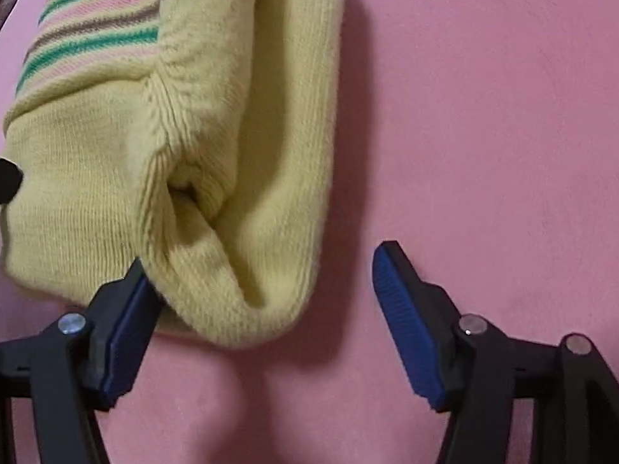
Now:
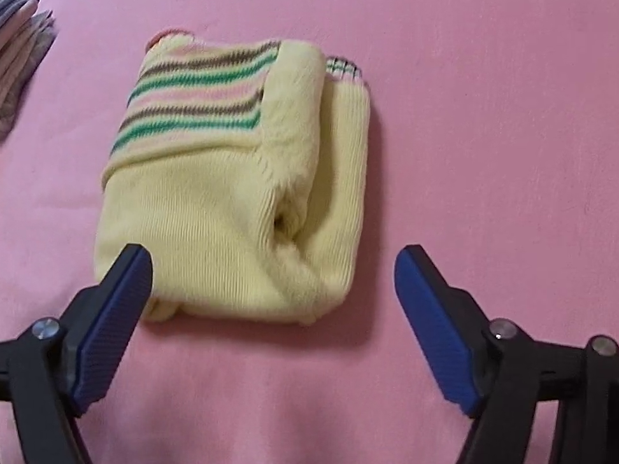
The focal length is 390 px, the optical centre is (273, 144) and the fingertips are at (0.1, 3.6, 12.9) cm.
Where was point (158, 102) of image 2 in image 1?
[58, 22]
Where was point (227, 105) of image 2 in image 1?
[132, 11]
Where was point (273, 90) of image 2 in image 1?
out of view
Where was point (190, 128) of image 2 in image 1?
[86, 51]
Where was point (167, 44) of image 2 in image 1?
out of view
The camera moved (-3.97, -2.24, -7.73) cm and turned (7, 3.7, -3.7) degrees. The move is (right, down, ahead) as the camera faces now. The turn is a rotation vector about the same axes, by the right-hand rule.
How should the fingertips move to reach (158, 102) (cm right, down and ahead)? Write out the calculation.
Match in image 1: (58, 22)
Lens distortion: too large to triangulate
Estimated depth ~ 25.9 cm
Right of the camera ~ -7.9 cm
Down from the camera ~ -2.9 cm
Offset = (right, down, depth) - fingertips = (-7.9, -2.9, 25.9) - (0.1, 3.6, 12.9) = (-8.0, -6.5, 13.0) cm
Between the fingers? no
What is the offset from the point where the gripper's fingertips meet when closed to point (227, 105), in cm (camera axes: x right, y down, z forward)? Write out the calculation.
Match in image 1: (132, 11)
Lens distortion: noticeable, but triangulation still works here
Without the rotation = (132, 11) rotated by (-7, -3.7, 3.7) degrees = (116, 50)
Parallax in x = 116 - 227 = -111 px
Pixels from centre = 116 - 273 = -157 px
Depth = (focal length * move right - pixels from centre * move ahead) / parallax = (390 * (-3.97) - (-157) * (-7.73)) / (-111) = (-1548.3 - 1213.61) / (-111) = -2761.91 / (-111) = 24.9 cm
Right of the camera = (x - centre x) * depth / focal length = (227 - 273) * 24.9 / 390 = -2.9 cm
Down from the camera = (y - centre y) * depth / focal length = (105 - 144) * 24.9 / 390 = -2.5 cm
Offset = (right, down, depth) - fingertips = (-2.9, -2.5, 24.9) - (0.1, 3.6, 12.9) = (-3.0, -6.1, 12.0) cm
Between the fingers? no
